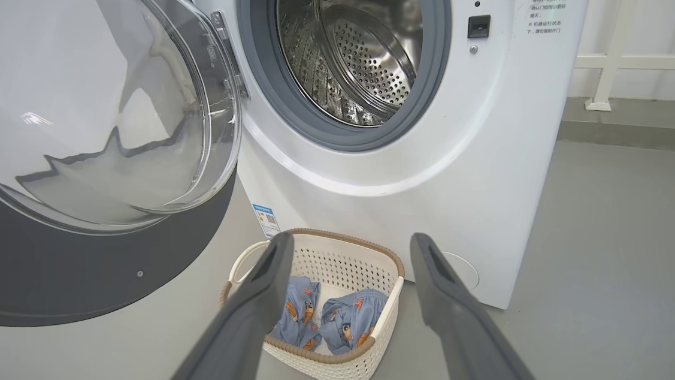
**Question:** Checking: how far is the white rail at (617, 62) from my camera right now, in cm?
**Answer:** It's about 80.0 centimetres away.

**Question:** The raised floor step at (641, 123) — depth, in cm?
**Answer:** Roughly 80.9 centimetres from the viewpoint.

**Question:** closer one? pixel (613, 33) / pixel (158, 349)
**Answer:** Pixel (158, 349) is the nearer one.

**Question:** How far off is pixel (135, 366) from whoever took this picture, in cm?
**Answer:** The depth is 53.9 centimetres.

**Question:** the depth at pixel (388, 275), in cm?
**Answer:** Depth: 50.8 centimetres.

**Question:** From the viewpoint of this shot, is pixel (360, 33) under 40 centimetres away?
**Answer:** no

